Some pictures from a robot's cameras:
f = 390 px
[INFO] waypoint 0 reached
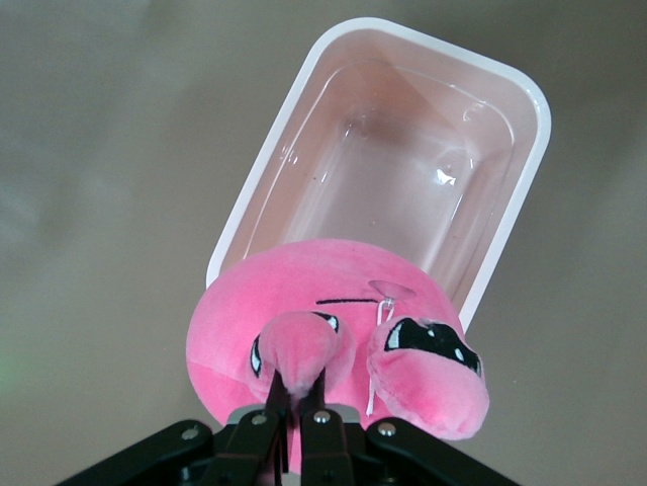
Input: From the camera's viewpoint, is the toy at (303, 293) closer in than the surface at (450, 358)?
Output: No.
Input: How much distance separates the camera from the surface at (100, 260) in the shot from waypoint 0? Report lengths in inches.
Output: 20.7 inches.
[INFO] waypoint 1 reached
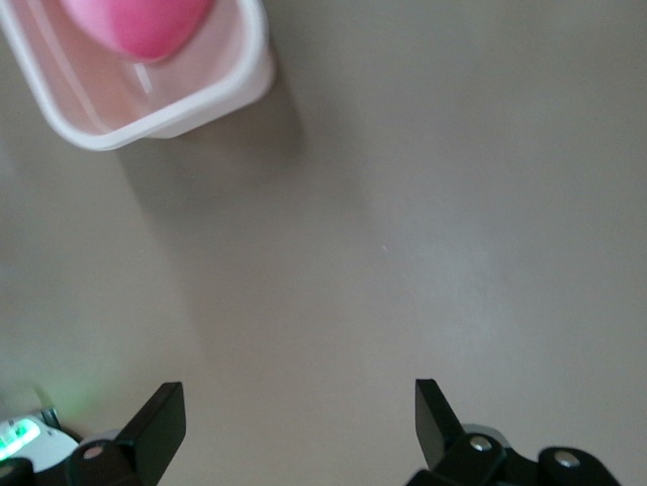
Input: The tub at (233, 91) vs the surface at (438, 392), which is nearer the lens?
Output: The surface at (438, 392).
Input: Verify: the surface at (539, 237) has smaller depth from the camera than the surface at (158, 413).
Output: No.
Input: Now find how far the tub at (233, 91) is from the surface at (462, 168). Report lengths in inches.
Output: 11.0 inches.
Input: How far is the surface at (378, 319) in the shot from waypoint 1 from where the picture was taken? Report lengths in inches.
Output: 20.3 inches.
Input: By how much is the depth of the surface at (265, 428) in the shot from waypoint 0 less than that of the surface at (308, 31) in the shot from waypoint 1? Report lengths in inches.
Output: 14.1 inches.
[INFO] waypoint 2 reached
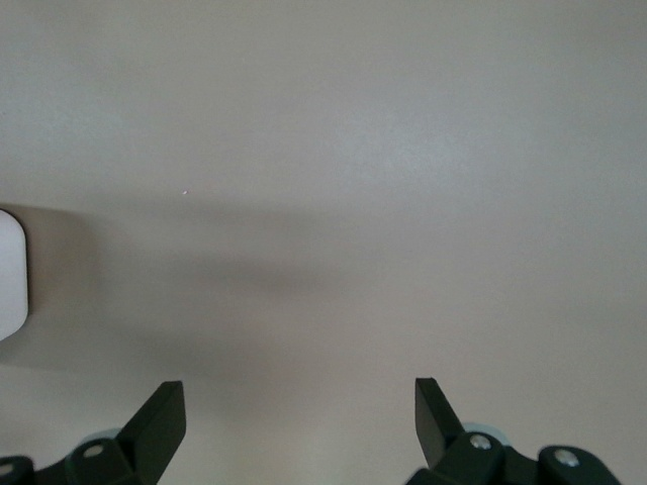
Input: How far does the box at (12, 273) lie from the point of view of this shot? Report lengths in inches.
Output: 21.4 inches.
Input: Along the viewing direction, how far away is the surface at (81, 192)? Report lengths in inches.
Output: 22.3 inches.
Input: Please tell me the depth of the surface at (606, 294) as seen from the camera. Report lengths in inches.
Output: 22.2 inches.
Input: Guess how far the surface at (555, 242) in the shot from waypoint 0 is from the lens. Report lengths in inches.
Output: 18.6 inches.
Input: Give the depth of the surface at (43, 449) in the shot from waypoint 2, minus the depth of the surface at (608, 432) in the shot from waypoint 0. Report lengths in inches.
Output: 7.7 inches.
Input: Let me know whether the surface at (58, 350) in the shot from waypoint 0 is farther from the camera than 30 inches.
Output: No.
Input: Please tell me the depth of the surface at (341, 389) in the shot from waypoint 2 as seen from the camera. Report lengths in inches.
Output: 23.9 inches.
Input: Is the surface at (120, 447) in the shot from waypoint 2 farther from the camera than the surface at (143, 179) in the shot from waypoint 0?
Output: No.
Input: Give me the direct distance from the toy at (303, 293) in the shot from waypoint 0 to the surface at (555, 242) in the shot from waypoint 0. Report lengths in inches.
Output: 15.5 inches.
